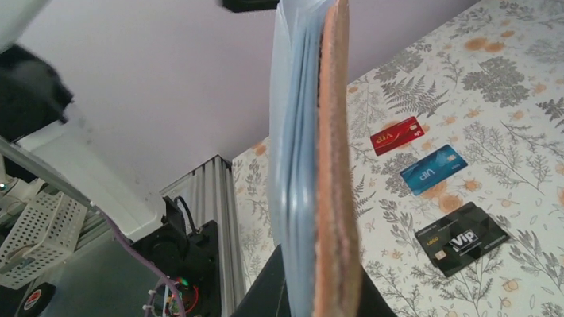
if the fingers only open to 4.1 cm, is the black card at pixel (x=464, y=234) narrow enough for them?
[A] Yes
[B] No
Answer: [B]
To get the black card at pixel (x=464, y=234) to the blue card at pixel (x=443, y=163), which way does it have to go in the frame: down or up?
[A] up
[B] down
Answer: [A]
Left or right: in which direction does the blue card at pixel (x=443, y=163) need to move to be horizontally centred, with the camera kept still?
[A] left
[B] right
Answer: [A]
